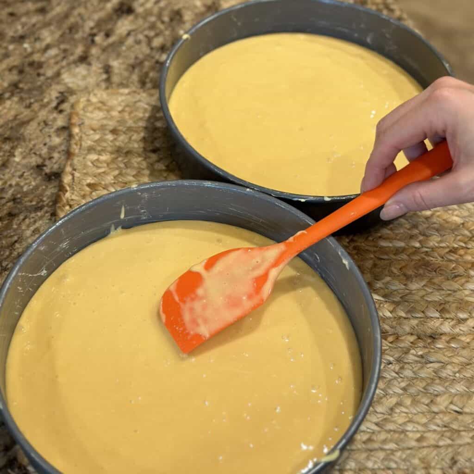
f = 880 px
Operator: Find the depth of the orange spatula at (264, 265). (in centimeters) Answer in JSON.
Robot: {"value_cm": 64.8}
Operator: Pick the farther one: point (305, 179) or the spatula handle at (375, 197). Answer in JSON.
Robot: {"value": "point (305, 179)"}
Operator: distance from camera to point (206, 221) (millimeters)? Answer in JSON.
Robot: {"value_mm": 716}
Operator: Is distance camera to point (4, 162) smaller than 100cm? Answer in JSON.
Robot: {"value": true}
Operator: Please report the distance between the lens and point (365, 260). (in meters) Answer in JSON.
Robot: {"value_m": 0.708}
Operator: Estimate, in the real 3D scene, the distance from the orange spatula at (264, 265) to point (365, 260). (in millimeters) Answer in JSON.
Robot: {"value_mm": 102}
